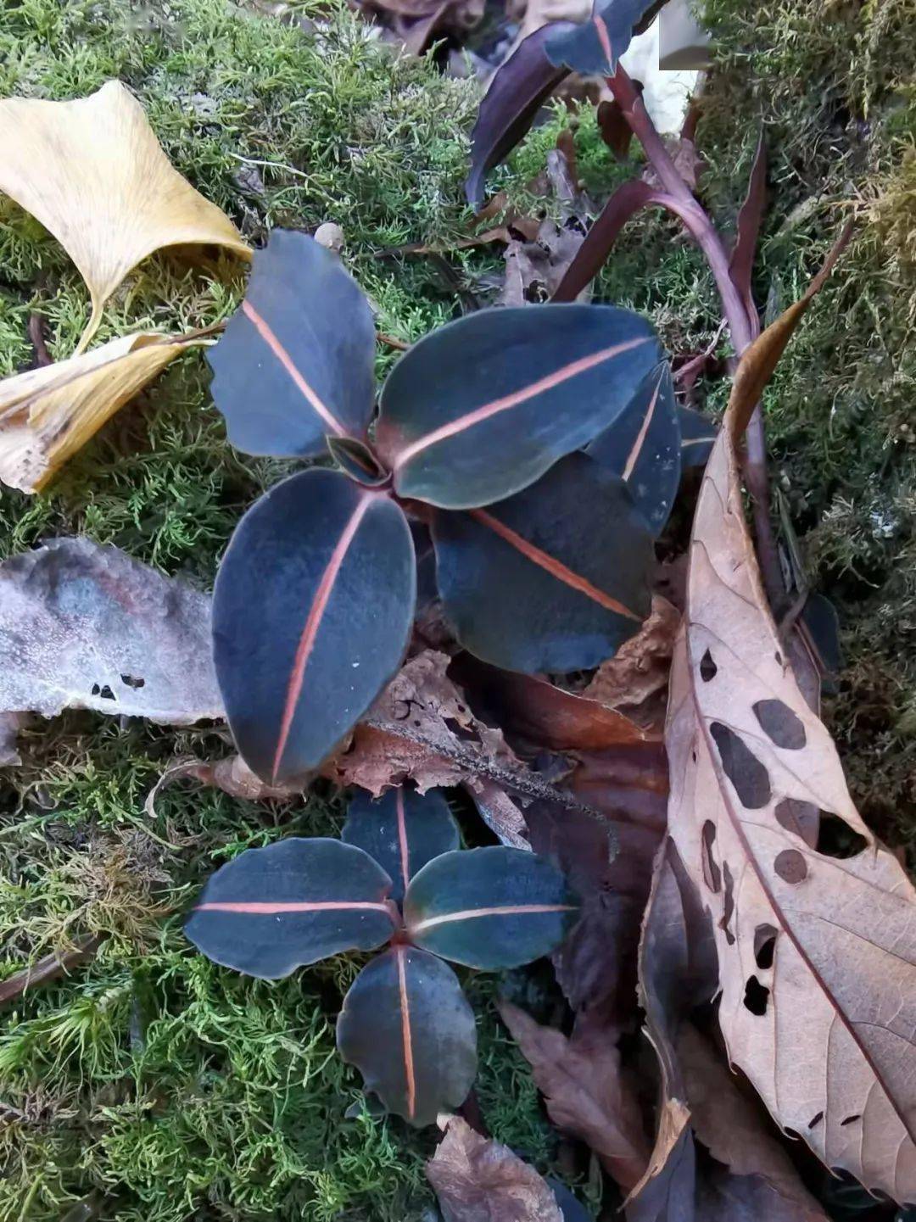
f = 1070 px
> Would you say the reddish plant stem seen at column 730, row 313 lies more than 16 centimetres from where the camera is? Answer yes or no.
Yes
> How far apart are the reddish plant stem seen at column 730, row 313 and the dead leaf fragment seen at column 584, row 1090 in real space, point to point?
17.6 centimetres
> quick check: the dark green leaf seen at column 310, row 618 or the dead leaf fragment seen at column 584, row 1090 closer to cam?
The dark green leaf
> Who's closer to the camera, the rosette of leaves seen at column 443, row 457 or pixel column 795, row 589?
The rosette of leaves seen at column 443, row 457
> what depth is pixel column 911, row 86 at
21.9 centimetres
